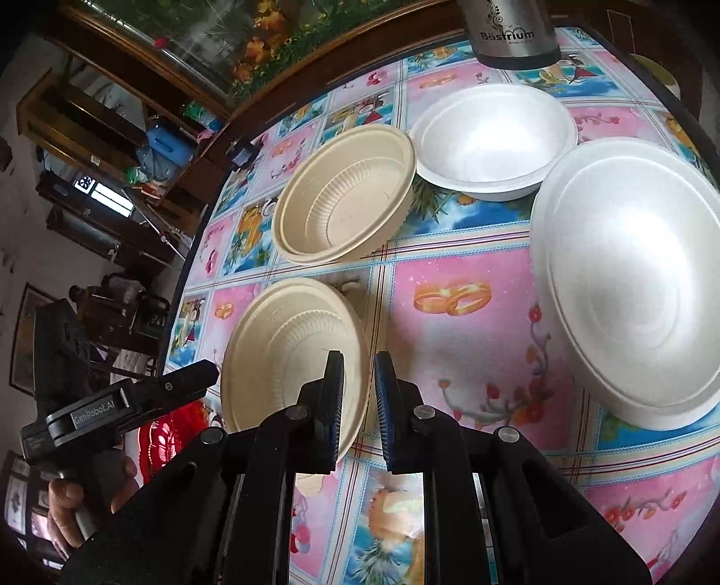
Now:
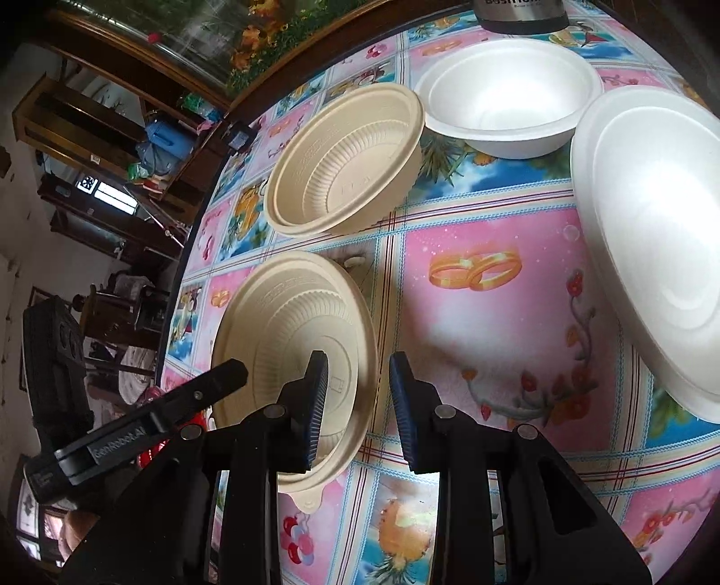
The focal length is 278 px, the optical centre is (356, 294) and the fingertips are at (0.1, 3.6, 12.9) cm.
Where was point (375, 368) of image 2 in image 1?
[367, 378]
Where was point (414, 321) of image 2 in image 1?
[400, 340]
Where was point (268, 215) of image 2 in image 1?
[275, 240]
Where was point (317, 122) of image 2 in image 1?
[321, 153]
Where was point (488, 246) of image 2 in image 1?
[464, 278]
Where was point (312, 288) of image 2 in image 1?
[314, 308]
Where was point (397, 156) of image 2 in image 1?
[392, 199]
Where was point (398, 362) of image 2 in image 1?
[385, 372]
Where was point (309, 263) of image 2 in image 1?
[311, 288]
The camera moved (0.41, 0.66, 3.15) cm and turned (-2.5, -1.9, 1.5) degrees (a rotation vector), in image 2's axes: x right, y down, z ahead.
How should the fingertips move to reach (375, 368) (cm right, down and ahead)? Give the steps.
Match in image 1: (367, 378)
Lens distortion: small
Corrected for the turn = (367, 378) rotated by (2.5, 1.9, -1.5) degrees = (378, 365)
Parallax in x = 378 − 375 = 3 px, too small to triangulate
Depth by eye ≈ 11.7 cm
Right of the camera = (x − centre x) × depth ÷ focal length = (375 − 356) × 11.7 ÷ 278 = 0.8 cm
Down from the camera = (y − centre y) × depth ÷ focal length = (368 − 294) × 11.7 ÷ 278 = 3.1 cm
Offset = (right, down, depth) − fingertips = (0.8, 3.1, 11.7) − (0.1, 3.6, 12.9) = (0.7, -0.5, -1.2) cm
Is that point where the fingertips would close? yes
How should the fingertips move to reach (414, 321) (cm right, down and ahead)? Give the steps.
Match in image 1: (400, 340)
Lens distortion: small
Corrected for the turn = (400, 340) rotated by (2.5, 1.9, -1.5) degrees = (410, 327)
Parallax in y = 327 − 321 = 6 px, too small to triangulate
Depth by eye ≈ 15.4 cm
Right of the camera = (x − centre x) × depth ÷ focal length = (414 − 356) × 15.4 ÷ 278 = 3.2 cm
Down from the camera = (y − centre y) × depth ÷ focal length = (321 − 294) × 15.4 ÷ 278 = 1.5 cm
Offset = (right, down, depth) − fingertips = (3.2, 1.5, 15.4) − (0.1, 3.6, 12.9) = (3.1, -2.1, 2.5) cm
Is that point where the fingertips would close? no
